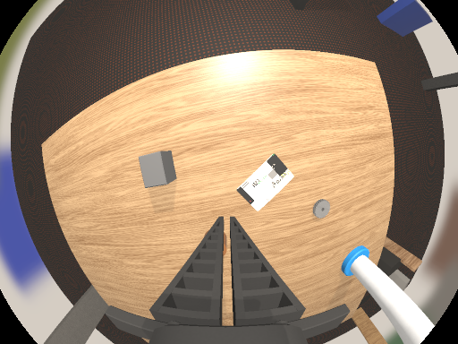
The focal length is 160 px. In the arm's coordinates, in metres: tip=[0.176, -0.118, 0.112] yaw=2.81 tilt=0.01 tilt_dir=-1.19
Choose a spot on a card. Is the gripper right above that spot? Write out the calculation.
Card: pixel (265, 182)
Spot straight below the gripper: (227, 191)
Gap right in the picture ≈ 0.062 m
Gap up in the picture ≈ 0.016 m
Picture right, in the arm's axes = (cos(yaw), sin(yaw)) = (cos(2.81), sin(2.81)) = (-0.946, 0.326)
Picture up, in the arm's axes = (-sin(yaw), cos(yaw)) = (-0.326, -0.946)
Move = gap right × picture right + gap up × picture up = 0.062 × (-0.946, 0.326) + 0.016 × (-0.326, -0.946) = (-0.064, 0.005) m
Target = tip + move = (0.176, -0.118) + (-0.064, 0.005) = (0.112, -0.113) m
Length of the move = √((-0.064)² + 0.005²) = 0.064 m
Lined up (within 0.02 m)? 0.064 ≥ 0.02, so no
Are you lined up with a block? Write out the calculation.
Block: pixel (157, 168)
Spot straight below the gripper: (227, 191)
Gap right in the picture ≈ -0.094 m
Gap up in the picture ≈ 0.044 m
Picture right, in the arm's axes = (cos(yaw), sin(yaw)) = (cos(2.81), sin(2.81)) = (-0.946, 0.326)
Picture up, in the arm's axes = (-sin(yaw), cos(yaw)) = (-0.326, -0.946)
Move = gap right × picture right + gap up × picture up = -0.094 × (-0.946, 0.326) + 0.044 × (-0.326, -0.946) = (0.075, -0.072) m
Target = tip + move = (0.176, -0.118) + (0.075, -0.072) = (0.251, -0.190) m
Length of the move = √(0.075² + (-0.072)²) = 0.104 m
Lined up (within 0.02 m)? 0.104 ≥ 0.02, so no
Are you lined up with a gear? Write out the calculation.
Gear: pixel (321, 208)
Spot straight below the gripper: (227, 191)
Gap right in the picture ≈ 0.173 m
Gap up in the picture ≈ -0.032 m
Picture right, in the arm's axes = (cos(yaw), sin(yaw)) = (cos(2.81), sin(2.81)) = (-0.946, 0.326)
Picture up, in the arm's axes = (-sin(yaw), cos(yaw)) = (-0.326, -0.946)
Move = gap right × picture right + gap up × picture up = 0.173 × (-0.946, 0.326) + (-0.032) × (-0.326, -0.946) = (-0.153, 0.087) m
Target = tip + move = (0.176, -0.118) + (-0.153, 0.087) = (0.023, -0.031) m
Length of the move = √((-0.153)² + 0.087²) = 0.176 m
Lined up (within 0.02 m)? 0.176 ≥ 0.02, so no
